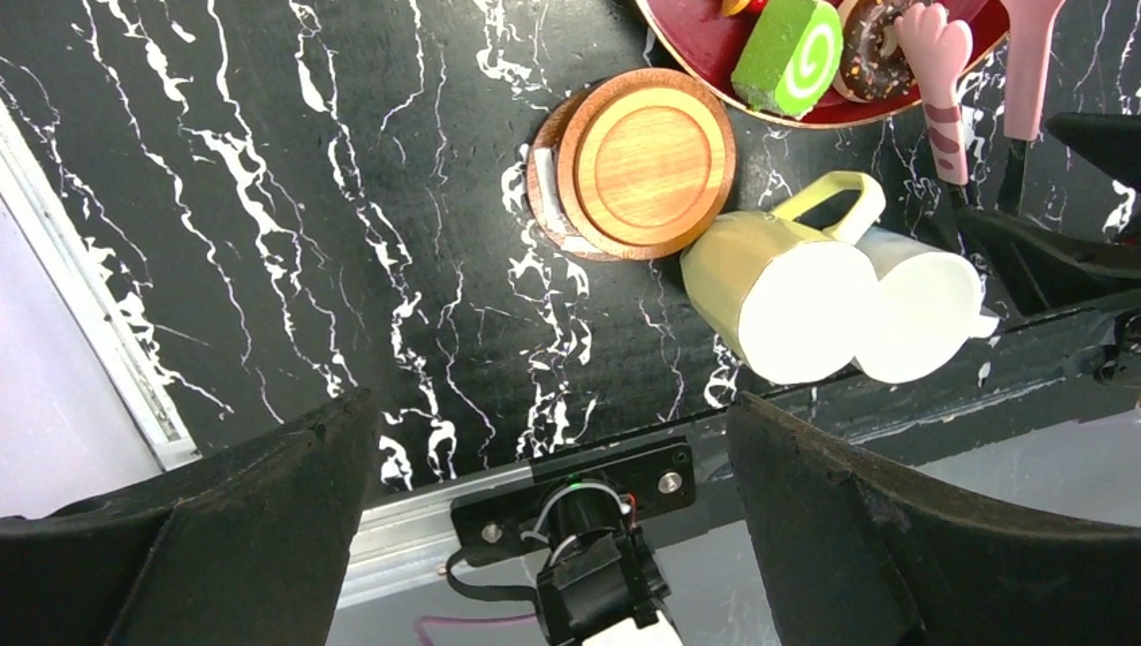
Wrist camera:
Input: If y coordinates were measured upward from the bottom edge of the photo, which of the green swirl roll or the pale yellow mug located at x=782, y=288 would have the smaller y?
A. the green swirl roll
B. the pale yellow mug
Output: B
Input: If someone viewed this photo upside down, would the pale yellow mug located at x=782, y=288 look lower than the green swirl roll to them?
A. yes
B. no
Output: B
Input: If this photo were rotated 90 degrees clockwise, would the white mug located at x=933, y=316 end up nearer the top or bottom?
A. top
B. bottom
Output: B
